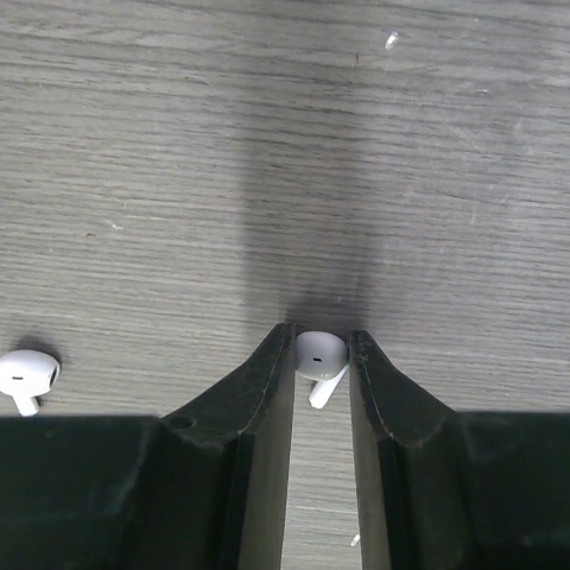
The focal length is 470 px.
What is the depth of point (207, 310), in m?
0.15
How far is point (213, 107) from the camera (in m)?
0.12
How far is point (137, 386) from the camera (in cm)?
16.3
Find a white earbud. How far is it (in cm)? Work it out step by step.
Position in the image: (25, 374)
Edge pixels: (12, 395), (38, 351)
Apparent size = sqrt((38 - 12)^2 + (395 - 351)^2) = 51 px
True size: about 1.6 cm
Distance = focal length * true size / apparent size = 470 * 1.6 / 51 = 14.7 cm
